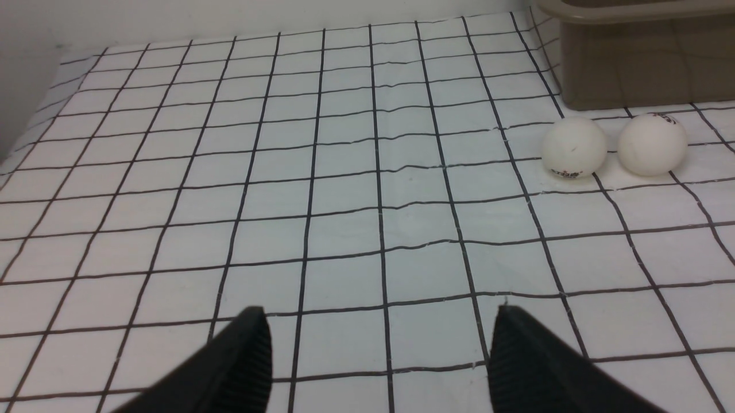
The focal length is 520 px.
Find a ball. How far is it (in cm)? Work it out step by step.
Location: (652, 142)
Opposite edges: (652, 113), (652, 175)
Span in pixels = 175 - 113 = 62 px
Physical span: about 3.9 cm
Depth = focal length * physical span / span in pixels = 520 * 3.9 / 62 = 32.7 cm
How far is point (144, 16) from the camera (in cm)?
54.2
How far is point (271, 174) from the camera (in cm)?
37.8
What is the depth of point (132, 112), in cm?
45.9
